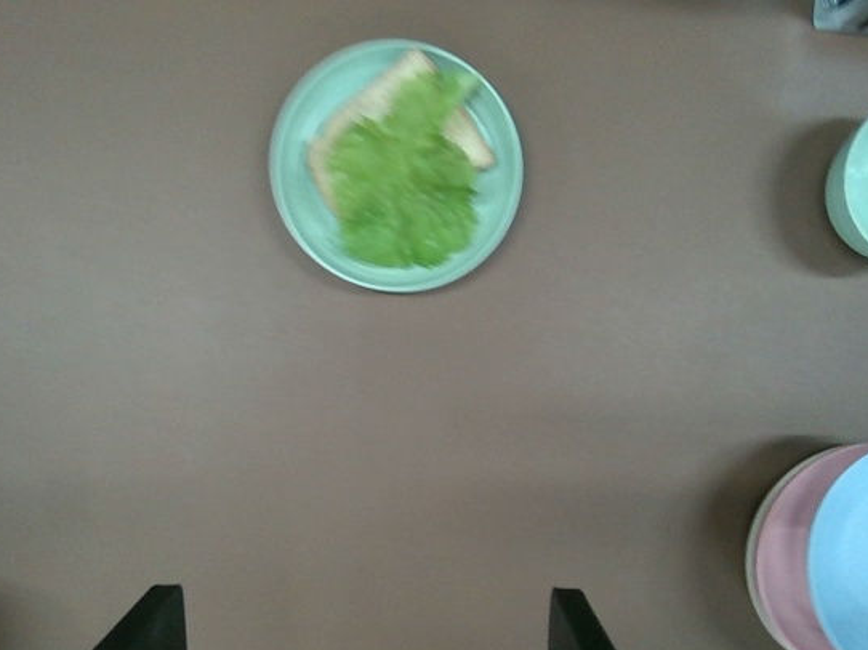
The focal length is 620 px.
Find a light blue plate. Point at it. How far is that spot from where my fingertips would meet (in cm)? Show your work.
Where the fingertips would meet: at (366, 625), depth ≈ 16.4 cm
Light blue plate: at (348, 71), depth ≈ 50.0 cm
Ahead = object depth - fingertip depth = 50.0 - 16.4 = 33.6 cm
Right of the fingertips ≈ -3.6 cm
Down from the fingertips ≈ -32.2 cm
Total distance = √(ahead² + right² + down²) = √(33.6² + (-3.6)² + (-32.2)²) = 46.7 cm
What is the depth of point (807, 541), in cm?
46.4
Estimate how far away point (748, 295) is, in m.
0.533
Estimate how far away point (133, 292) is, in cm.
51.8
